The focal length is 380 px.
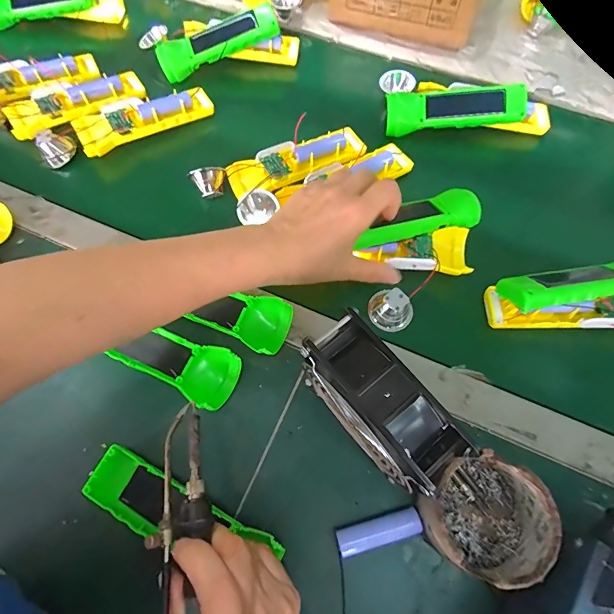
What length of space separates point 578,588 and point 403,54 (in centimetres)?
61.9

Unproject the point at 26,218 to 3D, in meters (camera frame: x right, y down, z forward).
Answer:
(-0.309, -0.097, 0.415)

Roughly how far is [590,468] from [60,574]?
0.431 m

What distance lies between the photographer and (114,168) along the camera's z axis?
0.472 m

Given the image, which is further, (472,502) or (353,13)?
(353,13)

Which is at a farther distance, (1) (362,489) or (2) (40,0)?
(2) (40,0)

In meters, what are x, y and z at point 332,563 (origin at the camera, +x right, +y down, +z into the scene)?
(0.019, 0.198, 0.291)

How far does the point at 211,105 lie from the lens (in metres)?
0.485

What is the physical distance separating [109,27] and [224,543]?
722 millimetres

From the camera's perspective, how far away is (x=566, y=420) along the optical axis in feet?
1.091

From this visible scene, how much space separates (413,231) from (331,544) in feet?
0.935

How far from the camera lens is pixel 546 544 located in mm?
254

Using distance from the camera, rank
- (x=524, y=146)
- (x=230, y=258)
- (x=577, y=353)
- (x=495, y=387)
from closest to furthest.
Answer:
1. (x=230, y=258)
2. (x=495, y=387)
3. (x=577, y=353)
4. (x=524, y=146)

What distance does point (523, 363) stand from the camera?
44.3 centimetres

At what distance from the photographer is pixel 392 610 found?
281mm

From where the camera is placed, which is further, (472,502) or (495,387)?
(495,387)

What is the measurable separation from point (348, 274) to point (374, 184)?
79 mm

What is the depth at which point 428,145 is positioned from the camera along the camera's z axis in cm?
49.4

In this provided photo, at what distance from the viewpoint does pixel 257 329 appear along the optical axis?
1.162 feet

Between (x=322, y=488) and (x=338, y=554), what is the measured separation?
0.155ft

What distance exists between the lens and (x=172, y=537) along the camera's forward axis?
0.233 metres

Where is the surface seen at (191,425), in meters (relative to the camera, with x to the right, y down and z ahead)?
(-0.084, 0.087, 0.274)

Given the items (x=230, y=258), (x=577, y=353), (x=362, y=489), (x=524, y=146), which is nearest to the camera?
(x=230, y=258)
